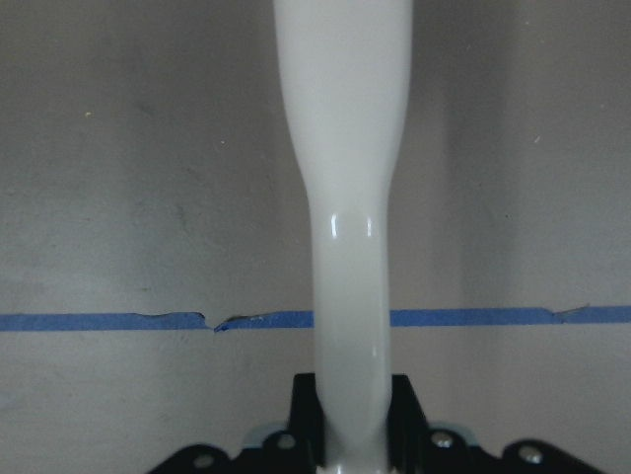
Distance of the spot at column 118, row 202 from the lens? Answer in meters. 0.24
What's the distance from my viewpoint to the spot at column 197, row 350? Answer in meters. 0.26
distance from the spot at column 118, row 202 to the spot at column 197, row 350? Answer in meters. 0.09
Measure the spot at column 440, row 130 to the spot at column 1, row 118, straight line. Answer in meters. 0.22
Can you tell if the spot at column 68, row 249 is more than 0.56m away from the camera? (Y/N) N
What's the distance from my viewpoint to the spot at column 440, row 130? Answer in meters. 0.23
